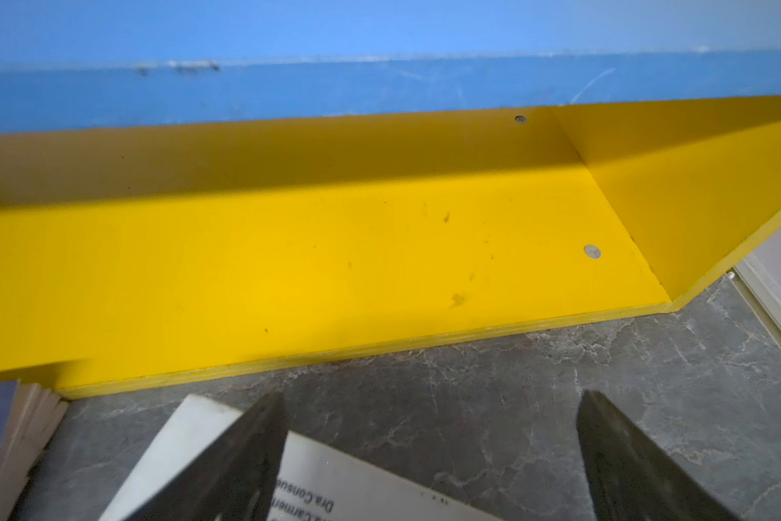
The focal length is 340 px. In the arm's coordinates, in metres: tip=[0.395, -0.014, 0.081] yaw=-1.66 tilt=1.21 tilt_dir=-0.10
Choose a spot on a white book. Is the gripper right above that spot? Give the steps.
White book: pixel (335, 493)
Going straight down, the gripper lands at: (422, 463)
Gap right in the image ≈ -0.027 m
Gap up in the image ≈ -0.014 m
Image right, in the arm's axes = (cos(yaw), sin(yaw)) = (cos(-1.66), sin(-1.66)) = (-0.089, -0.996)
Image up, in the arm's axes = (-sin(yaw), cos(yaw)) = (0.996, -0.089)
Move = gap right · image right + gap up · image up = -0.027 · (-0.089, -0.996) + (-0.014) · (0.996, -0.089) = (-0.012, 0.028) m
Target = tip + move = (0.395, -0.014) + (-0.012, 0.028) = (0.383, 0.014) m
Length of the move = √((-0.012)² + 0.028²) = 0.030 m
Lined up (within 0.02 m)? 0.030 ≥ 0.02, so no
